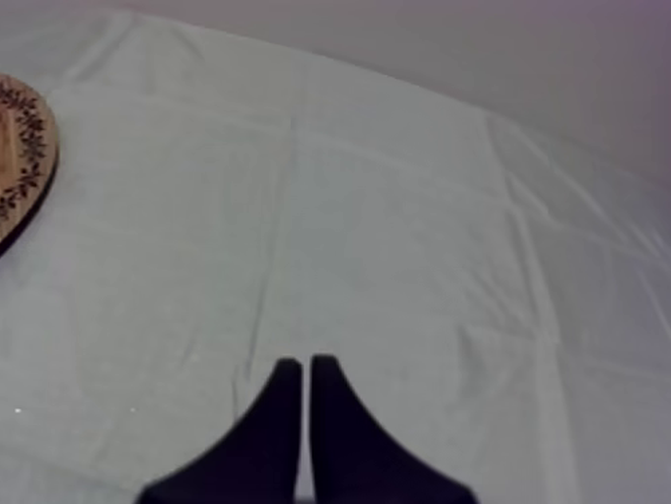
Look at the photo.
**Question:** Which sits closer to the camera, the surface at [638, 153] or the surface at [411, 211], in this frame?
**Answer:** surface at [411, 211]

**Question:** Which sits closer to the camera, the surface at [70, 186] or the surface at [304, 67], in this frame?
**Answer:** surface at [70, 186]

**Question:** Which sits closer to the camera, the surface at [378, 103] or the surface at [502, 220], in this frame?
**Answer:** surface at [502, 220]

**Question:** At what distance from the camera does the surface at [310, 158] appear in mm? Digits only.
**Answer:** 454

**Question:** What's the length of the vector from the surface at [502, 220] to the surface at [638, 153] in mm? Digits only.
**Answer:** 334

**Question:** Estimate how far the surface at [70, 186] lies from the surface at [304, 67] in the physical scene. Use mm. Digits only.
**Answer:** 314

